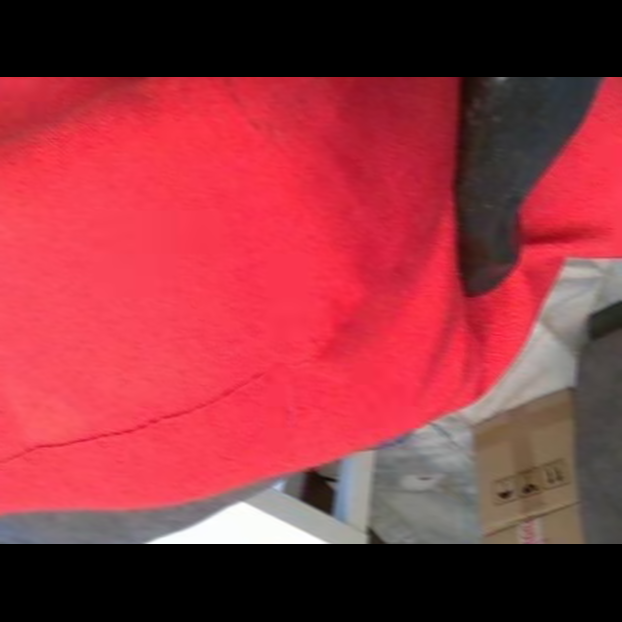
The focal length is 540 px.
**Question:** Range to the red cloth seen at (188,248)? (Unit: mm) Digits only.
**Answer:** 58

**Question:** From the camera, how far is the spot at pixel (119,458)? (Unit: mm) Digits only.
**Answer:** 85

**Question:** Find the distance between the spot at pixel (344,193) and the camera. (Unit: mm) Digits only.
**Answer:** 53

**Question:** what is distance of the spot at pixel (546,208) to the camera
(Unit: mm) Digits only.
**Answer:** 97

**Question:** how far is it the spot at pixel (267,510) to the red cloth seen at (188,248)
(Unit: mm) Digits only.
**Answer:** 907

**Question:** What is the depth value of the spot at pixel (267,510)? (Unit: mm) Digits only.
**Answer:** 901

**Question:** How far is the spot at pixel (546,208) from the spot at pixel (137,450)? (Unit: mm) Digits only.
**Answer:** 82

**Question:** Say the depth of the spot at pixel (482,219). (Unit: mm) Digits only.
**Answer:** 66

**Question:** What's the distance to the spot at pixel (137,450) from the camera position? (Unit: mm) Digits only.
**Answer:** 83

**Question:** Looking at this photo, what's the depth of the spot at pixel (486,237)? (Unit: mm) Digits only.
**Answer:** 71

